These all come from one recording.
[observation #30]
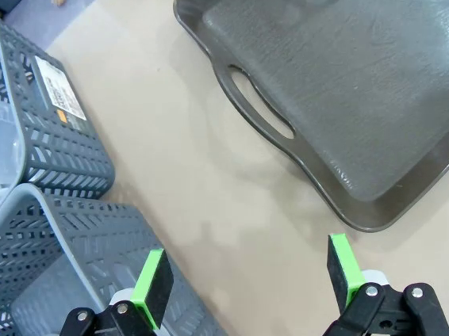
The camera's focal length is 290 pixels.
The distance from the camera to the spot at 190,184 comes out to 26 cm.
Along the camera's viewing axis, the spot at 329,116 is 23 cm out.
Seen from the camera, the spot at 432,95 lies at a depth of 21 cm.
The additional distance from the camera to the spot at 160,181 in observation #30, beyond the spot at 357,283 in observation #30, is 18 cm.
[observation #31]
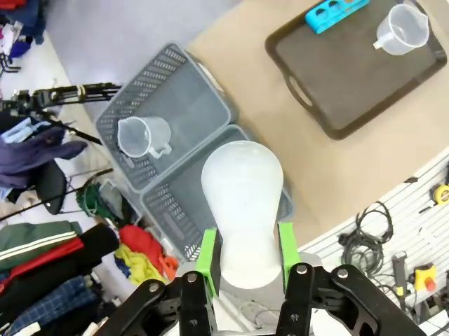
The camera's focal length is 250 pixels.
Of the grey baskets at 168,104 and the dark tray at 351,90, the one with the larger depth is the grey baskets.
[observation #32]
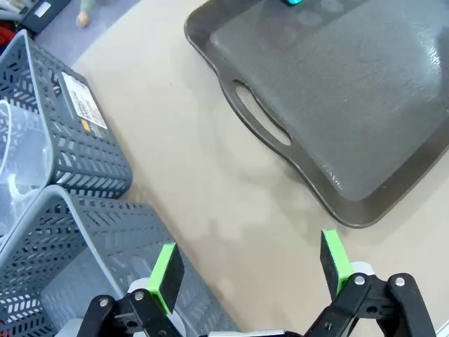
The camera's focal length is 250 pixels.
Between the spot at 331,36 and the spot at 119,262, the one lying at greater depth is the spot at 331,36.
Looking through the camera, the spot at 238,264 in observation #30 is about 24 cm away.
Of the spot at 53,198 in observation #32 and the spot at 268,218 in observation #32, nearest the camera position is the spot at 53,198 in observation #32.
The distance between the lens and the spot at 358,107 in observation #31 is 52 cm.
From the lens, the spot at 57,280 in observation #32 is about 29 cm away.
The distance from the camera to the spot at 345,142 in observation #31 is 55 cm.
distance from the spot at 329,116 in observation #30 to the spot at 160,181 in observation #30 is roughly 16 cm
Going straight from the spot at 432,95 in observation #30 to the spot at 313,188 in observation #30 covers 15 cm.
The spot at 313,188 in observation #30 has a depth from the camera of 24 cm.
